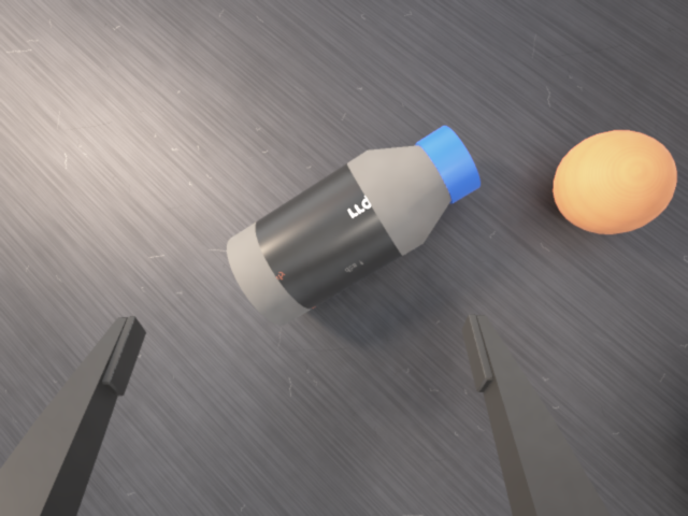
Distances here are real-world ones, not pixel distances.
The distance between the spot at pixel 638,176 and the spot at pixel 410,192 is 7.9 centimeters.
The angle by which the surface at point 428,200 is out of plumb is 46 deg.
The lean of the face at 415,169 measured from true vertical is 62 deg.
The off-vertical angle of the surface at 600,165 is 55 deg.
